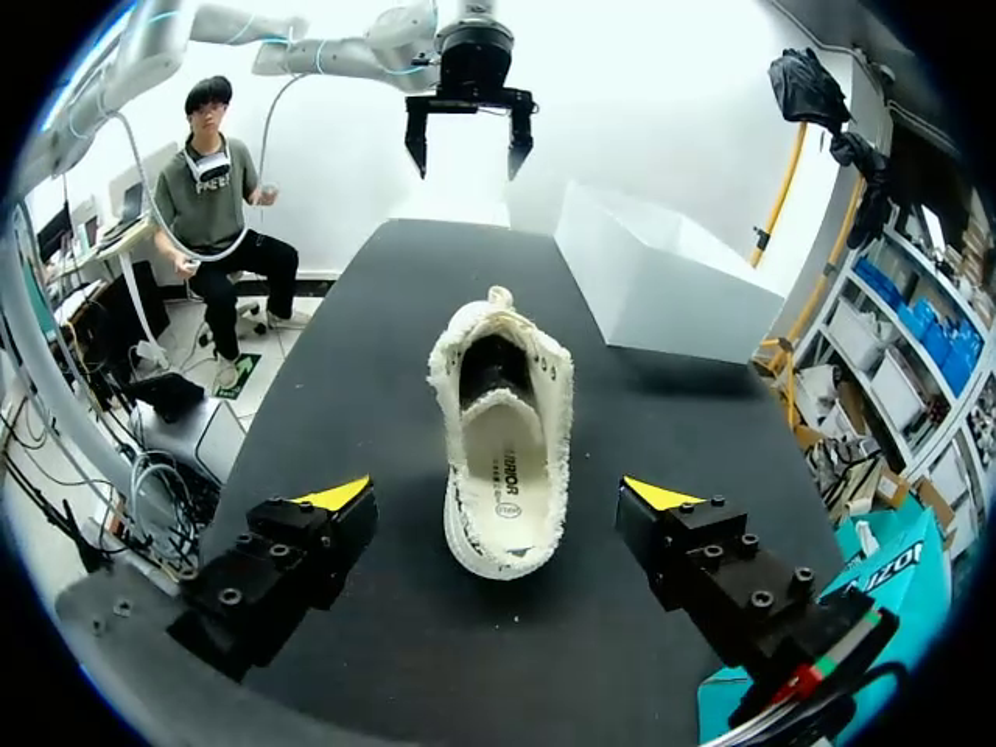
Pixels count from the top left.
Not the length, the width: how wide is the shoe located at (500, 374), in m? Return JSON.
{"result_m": 0.077}

